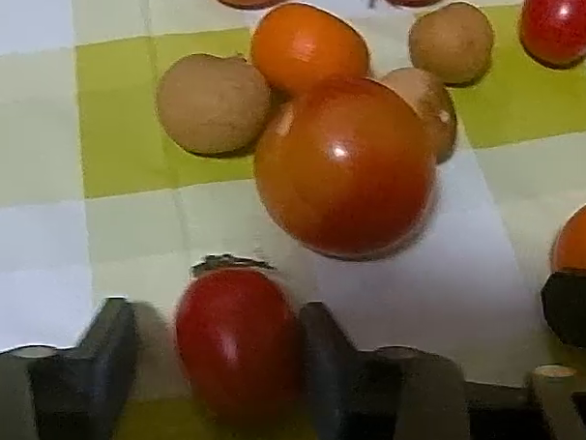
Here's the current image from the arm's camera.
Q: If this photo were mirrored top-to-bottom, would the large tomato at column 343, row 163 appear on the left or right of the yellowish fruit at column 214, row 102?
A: right
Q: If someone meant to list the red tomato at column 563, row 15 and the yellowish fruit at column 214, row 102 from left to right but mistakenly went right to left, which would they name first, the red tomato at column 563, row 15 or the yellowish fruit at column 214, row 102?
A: the red tomato
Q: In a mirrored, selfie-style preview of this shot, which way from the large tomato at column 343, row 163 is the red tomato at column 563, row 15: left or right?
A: left
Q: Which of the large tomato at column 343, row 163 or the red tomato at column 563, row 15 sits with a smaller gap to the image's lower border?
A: the large tomato
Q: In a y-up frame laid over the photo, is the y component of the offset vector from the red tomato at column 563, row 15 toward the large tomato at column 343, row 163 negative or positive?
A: negative
